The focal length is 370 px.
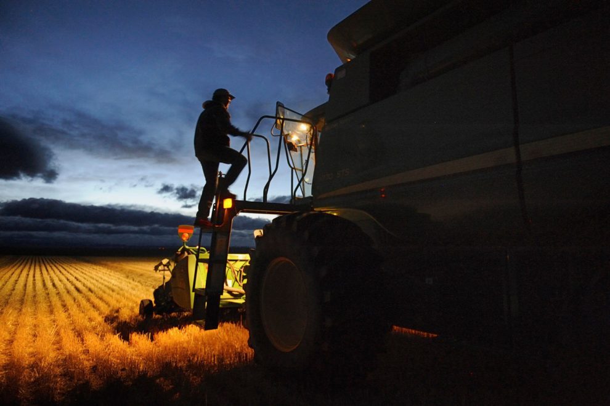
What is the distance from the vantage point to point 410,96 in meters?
2.76

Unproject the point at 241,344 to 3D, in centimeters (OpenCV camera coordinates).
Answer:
(-75, 168, 436)

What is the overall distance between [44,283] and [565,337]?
18.1 meters

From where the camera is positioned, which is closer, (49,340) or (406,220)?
(406,220)

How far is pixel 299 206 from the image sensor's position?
393cm

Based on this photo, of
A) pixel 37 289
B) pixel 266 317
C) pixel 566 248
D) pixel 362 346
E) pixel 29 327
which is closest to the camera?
pixel 566 248

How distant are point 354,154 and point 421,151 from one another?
0.71 meters

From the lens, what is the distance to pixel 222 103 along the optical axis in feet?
15.6

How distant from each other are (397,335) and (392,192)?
103 inches

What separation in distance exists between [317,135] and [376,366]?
2.79 m

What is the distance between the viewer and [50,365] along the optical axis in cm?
362

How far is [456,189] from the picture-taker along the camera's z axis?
2377 millimetres

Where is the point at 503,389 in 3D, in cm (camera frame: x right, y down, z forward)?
(155, 146, 286)

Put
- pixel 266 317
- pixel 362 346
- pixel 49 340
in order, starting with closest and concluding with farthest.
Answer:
pixel 362 346, pixel 266 317, pixel 49 340

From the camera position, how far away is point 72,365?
3.62 metres

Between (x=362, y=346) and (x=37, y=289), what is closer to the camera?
(x=362, y=346)

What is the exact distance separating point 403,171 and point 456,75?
2.40 ft

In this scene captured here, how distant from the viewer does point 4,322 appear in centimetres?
638

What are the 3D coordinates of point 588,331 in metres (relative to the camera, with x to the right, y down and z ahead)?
(1.51, 0.68, 1.95)

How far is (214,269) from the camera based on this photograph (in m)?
3.76

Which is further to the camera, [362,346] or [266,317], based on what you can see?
[266,317]

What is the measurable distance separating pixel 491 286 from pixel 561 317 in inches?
14.8

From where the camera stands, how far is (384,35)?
10.3 feet
